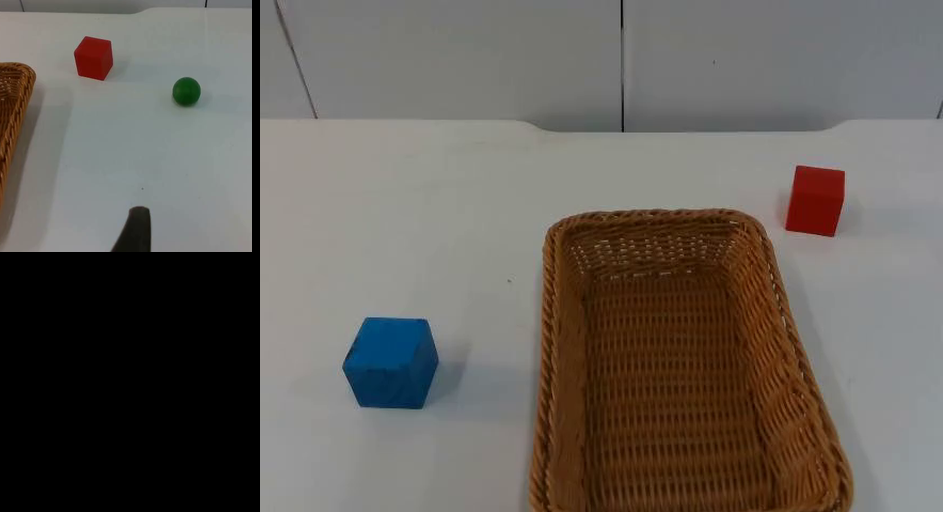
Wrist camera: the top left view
Prompt: Give me the depth of the green ball @ (x=185, y=91).
A. 9.2 inches B. 20.3 inches
Response: B. 20.3 inches

Prompt: Judging by depth only, is the point at (x=188, y=25) nearer to the viewer than the point at (x=46, y=187)?
A. No B. Yes
Response: A. No

Prompt: What distance is the point at (x=212, y=195) from the camera at?
A. 3.7 inches B. 16.7 inches C. 7.8 inches D. 35.8 inches
Response: B. 16.7 inches

Prompt: How far is the point at (x=64, y=176) from me, looking through this camera?
A. 6.1 inches B. 8.7 inches C. 18.0 inches D. 12.5 inches
Response: C. 18.0 inches

